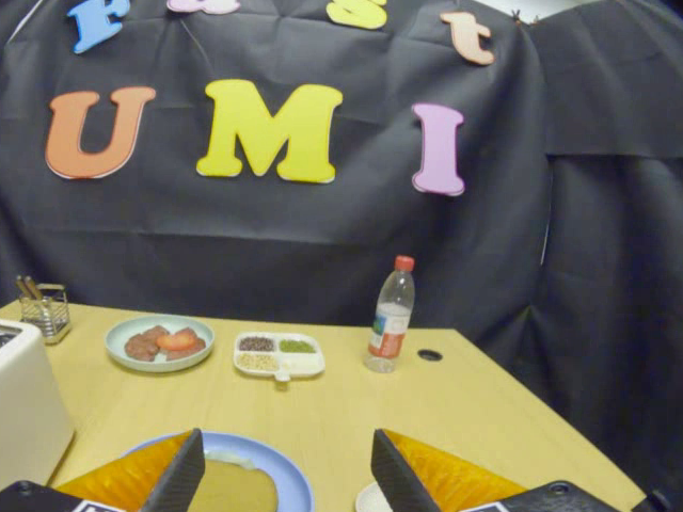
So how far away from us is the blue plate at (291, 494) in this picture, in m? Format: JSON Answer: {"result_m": 0.257}
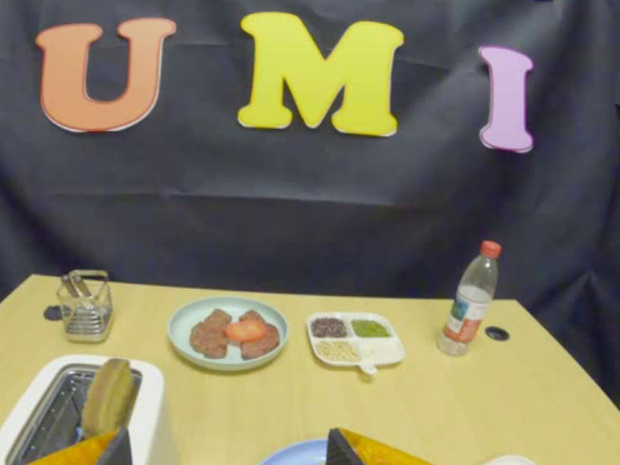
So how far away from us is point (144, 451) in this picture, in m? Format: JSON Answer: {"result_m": 0.229}
